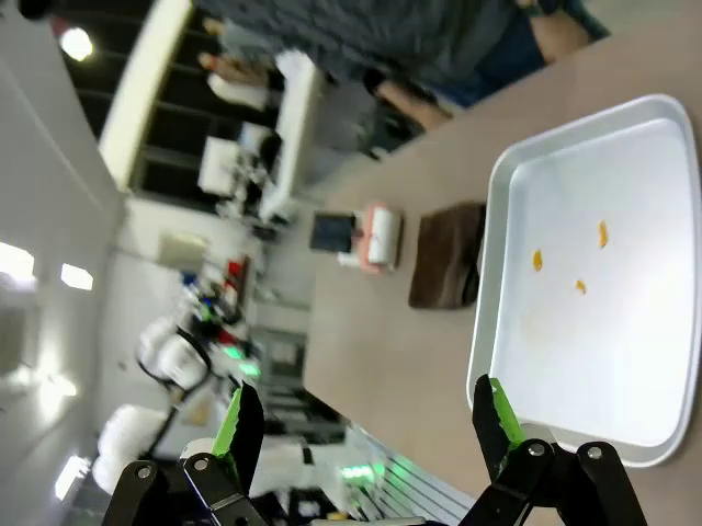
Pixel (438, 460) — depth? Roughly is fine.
It's 22 inches away.
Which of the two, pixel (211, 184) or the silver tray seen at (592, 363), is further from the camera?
Looks like pixel (211, 184).
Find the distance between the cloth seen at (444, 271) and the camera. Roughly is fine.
Looks like 24 inches.
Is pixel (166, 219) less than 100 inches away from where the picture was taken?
No
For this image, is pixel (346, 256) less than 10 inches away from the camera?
No
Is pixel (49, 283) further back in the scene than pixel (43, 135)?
Yes
